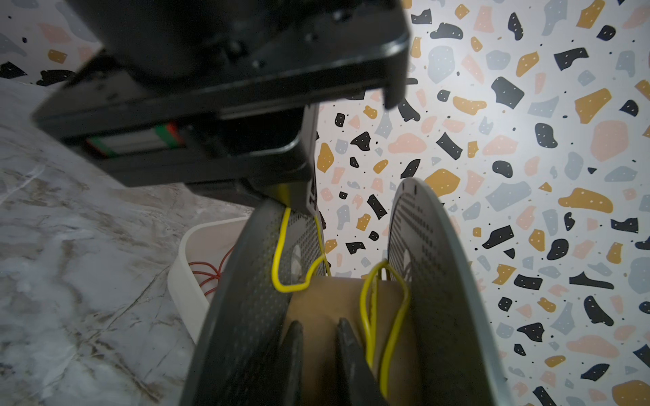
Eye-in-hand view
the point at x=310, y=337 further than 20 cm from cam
No

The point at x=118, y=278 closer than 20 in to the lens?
Yes

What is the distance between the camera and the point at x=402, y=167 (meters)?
0.489 m

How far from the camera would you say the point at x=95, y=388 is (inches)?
7.5 in

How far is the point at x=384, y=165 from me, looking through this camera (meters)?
0.499 m

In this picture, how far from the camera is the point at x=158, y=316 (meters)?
0.256 m

